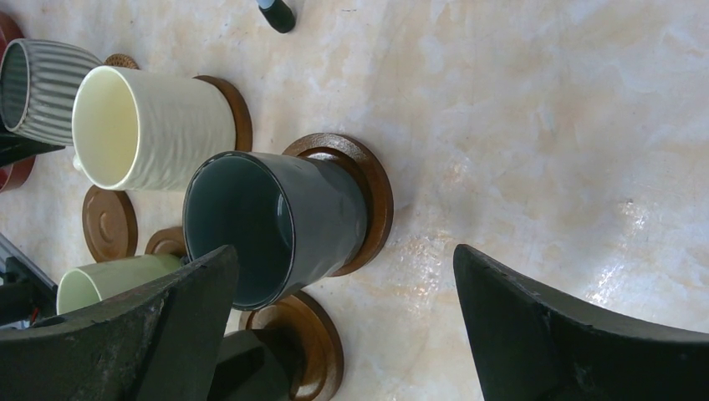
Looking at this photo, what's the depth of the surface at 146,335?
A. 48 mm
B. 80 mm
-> B
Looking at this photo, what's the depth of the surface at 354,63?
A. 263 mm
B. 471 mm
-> A
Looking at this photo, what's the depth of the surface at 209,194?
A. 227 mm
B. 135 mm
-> A
